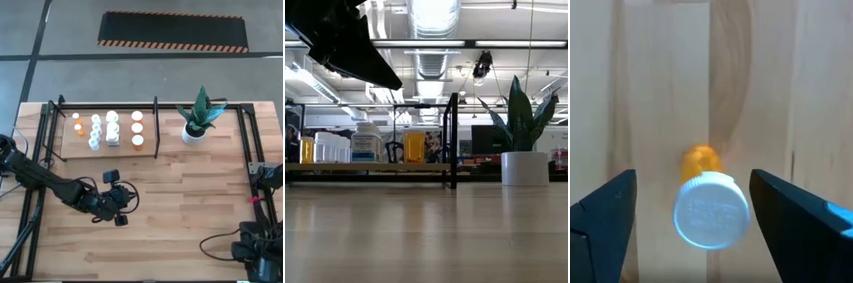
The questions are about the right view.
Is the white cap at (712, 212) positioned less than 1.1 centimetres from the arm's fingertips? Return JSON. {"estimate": false}
